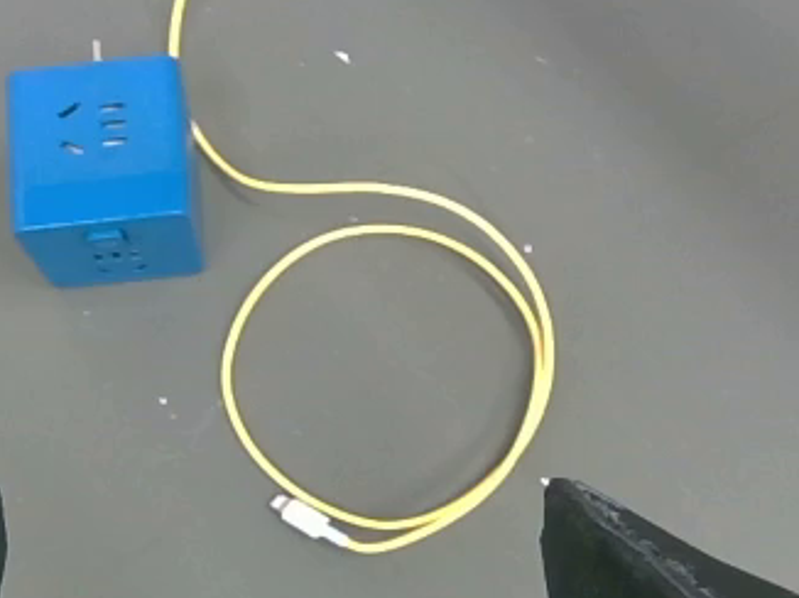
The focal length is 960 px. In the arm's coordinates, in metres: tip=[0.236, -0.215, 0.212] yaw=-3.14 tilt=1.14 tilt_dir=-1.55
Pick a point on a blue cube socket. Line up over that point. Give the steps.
Blue cube socket: pixel (106, 197)
Going straight down, the gripper lands at: (289, 584)
Error right in the picture ≈ -0.058 m
Error up in the picture ≈ 0.118 m
Picture right, in the arm's axes = (cos(yaw), sin(yaw)) = (cos(-3.14), sin(-3.14)) = (-1.000, -0.002)
Picture up, in the arm's axes = (-sin(yaw), cos(yaw)) = (0.002, -1.000)
Move = error right × picture right + error up × picture up = -0.058 × (-1.000, -0.002) + 0.118 × (0.002, -1.000) = (0.058, -0.118) m
Target = tip + move = (0.236, -0.215) + (0.058, -0.118) = (0.294, -0.333) m
Length of the move = √(0.058² + (-0.118)²) = 0.131 m
Already lined up (within 0.02 m)? 0.131 ≥ 0.02, so no
